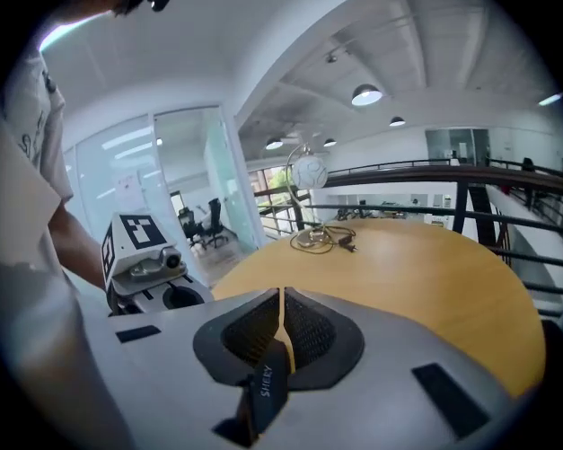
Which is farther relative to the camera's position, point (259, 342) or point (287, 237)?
point (287, 237)

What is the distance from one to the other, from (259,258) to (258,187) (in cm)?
471.1

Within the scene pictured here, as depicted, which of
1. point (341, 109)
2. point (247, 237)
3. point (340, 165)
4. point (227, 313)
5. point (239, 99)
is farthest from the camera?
point (340, 165)

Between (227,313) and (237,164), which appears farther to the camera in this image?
(237,164)

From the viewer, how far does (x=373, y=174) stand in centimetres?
70.2

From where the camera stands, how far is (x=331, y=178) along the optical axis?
3.239ft

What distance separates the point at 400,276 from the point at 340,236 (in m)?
0.29

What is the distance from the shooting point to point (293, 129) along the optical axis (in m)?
3.85

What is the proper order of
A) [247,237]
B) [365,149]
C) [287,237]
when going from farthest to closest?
[365,149], [247,237], [287,237]

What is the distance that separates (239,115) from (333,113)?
11.644 feet

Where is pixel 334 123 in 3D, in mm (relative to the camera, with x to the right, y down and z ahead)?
(1863, -3566, 3920)

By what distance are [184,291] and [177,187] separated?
136.36 inches

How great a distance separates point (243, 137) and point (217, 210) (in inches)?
90.36

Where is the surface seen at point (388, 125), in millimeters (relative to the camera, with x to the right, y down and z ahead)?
(3391, -3148, 3023)

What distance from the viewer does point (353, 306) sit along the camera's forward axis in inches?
2.55

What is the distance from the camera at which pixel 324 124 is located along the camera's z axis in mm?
3934

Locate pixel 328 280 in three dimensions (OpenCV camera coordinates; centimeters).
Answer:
(13.5, 16.2, 36.8)

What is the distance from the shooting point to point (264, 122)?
325.5cm

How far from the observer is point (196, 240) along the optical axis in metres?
2.91

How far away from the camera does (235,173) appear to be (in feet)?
5.53

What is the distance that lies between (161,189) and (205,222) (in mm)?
1534

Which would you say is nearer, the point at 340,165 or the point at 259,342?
the point at 259,342

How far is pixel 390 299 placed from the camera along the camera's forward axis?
0.799ft
